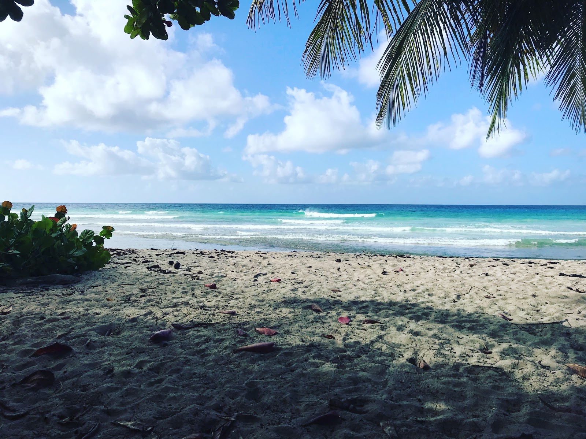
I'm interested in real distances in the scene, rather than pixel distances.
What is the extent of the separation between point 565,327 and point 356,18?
17.2 ft

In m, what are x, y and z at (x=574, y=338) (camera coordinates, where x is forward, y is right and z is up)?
(2.62, 2.16, -0.91)

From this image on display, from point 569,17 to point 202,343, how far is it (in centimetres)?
608

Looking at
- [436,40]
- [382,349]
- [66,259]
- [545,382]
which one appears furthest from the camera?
[436,40]

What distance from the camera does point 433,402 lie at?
174cm

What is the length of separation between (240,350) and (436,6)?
17.4ft

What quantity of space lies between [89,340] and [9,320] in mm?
913

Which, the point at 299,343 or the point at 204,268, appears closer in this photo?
the point at 299,343

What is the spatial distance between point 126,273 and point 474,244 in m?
11.3

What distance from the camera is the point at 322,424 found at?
1.55 meters

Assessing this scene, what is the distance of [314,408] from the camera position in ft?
5.47

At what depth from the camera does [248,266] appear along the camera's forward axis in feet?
18.9

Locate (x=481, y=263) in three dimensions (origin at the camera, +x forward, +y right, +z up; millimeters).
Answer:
(6785, 3737, -864)

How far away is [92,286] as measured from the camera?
12.4 ft

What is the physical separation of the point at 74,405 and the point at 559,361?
2.84 metres

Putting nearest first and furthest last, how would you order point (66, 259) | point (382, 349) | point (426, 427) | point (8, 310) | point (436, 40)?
1. point (426, 427)
2. point (382, 349)
3. point (8, 310)
4. point (66, 259)
5. point (436, 40)

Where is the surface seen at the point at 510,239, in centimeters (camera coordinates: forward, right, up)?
(1381, 877, -81)

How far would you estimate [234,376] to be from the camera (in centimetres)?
192

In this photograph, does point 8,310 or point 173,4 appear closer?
point 173,4

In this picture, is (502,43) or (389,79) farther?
(389,79)

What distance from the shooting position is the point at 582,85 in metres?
5.20

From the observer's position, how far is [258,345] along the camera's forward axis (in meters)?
2.28

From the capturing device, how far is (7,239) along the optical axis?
12.2 feet
